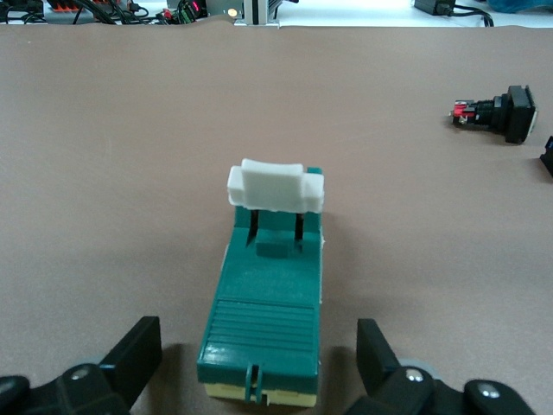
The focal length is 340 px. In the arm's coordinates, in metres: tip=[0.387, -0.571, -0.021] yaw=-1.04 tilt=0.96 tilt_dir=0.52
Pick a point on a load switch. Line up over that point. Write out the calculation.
Load switch: pixel (263, 328)
Going straight down, the gripper lands at: (258, 337)
Gap right in the picture ≈ 0.005 m
Gap up in the picture ≈ -0.018 m (measured in the arm's xy plane; from this camera angle, the point appears above the landing spot)
Picture right, in the arm's axes = (cos(yaw), sin(yaw)) = (cos(-1.04), sin(-1.04)) = (0.506, -0.862)
Picture up, in the arm's axes = (-sin(yaw), cos(yaw)) = (0.862, 0.506)
Move = gap right · picture right + gap up · picture up = 0.005 · (0.506, -0.862) + (-0.018) · (0.862, 0.506) = (-0.013, -0.013) m
New position = tip + move = (0.387, -0.571) + (-0.013, -0.013) = (0.374, -0.584) m
Distance to move = √((-0.013)² + (-0.013)²) = 0.018 m
Lined up already (within 0.02 m)? 0.018 < 0.02, so yes
